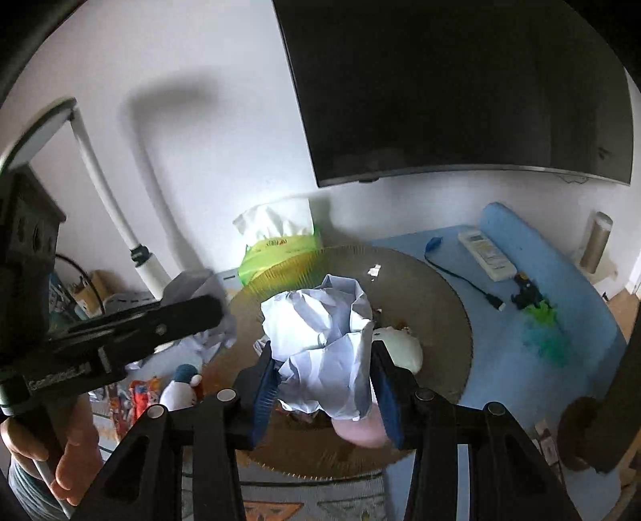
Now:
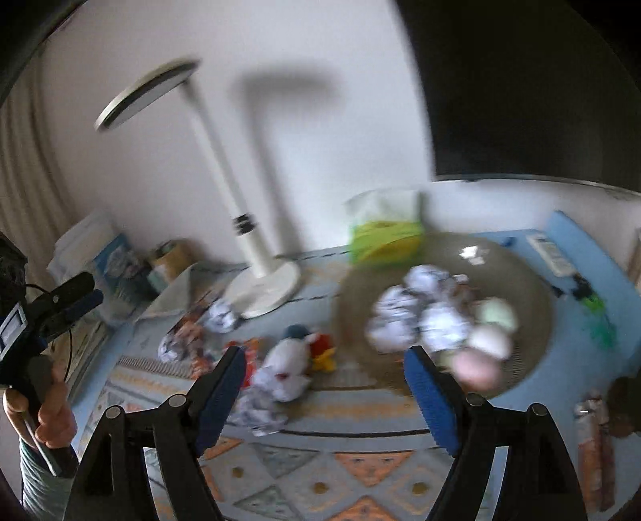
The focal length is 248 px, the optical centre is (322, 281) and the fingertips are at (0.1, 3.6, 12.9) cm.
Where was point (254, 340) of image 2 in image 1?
[155, 379]
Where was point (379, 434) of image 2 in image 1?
[263, 484]
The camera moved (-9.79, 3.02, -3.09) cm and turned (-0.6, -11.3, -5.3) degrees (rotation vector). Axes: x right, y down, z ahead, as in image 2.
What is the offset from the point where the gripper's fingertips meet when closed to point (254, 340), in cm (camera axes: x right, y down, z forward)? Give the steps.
In image 1: (155, 379)
Lens distortion: too large to triangulate
Estimated depth ≈ 35.4 cm
Right of the camera ≈ -10.1 cm
Down from the camera ≈ 8.8 cm
Offset = (right, down, depth) - fingertips = (-10.1, 8.8, 35.4) - (0.1, 3.6, 12.9) = (-10.2, 5.2, 22.5) cm
Between the fingers? no
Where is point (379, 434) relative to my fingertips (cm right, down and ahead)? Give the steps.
In image 1: (263, 484)
Lens distortion: too large to triangulate
Estimated depth ≈ 22.2 cm
Right of the camera ≈ 6.1 cm
Down from the camera ≈ 16.2 cm
Offset = (right, down, depth) - fingertips = (6.1, 16.2, 22.2) - (0.1, 3.6, 12.9) = (6.0, 12.6, 9.3) cm
Between the fingers? no
